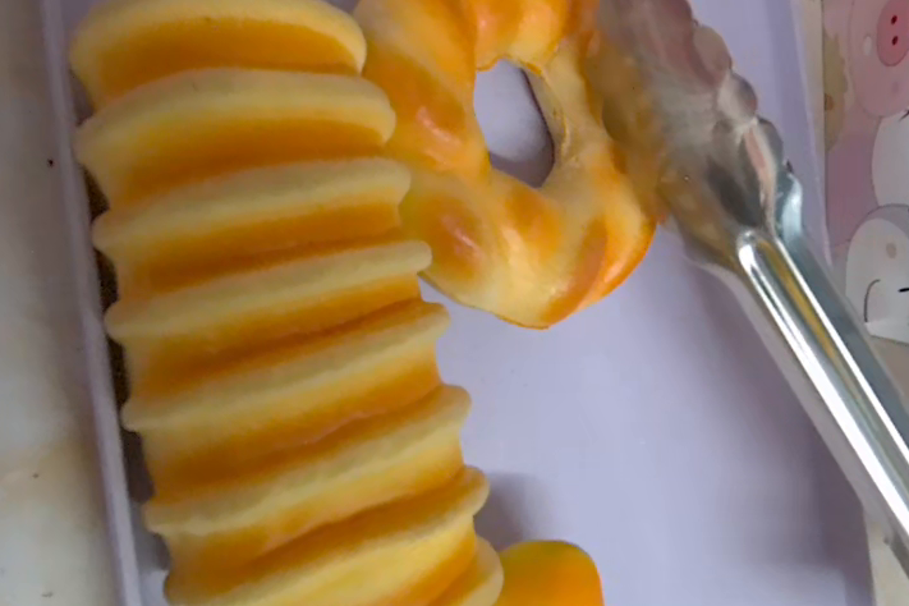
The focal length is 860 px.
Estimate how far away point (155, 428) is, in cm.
15.4
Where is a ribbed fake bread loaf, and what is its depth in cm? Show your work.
Position in the image: (295, 414)
Edge pixels: (123, 407), (440, 333)
Apparent size = √((440 - 123)² + (407 - 333)²) = 326 px
True size ≈ 5.9 cm
Distance = focal length · true size / apparent size = 860 · 5.9 / 326 = 15.6 cm
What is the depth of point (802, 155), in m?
0.353
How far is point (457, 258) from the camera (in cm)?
20.8
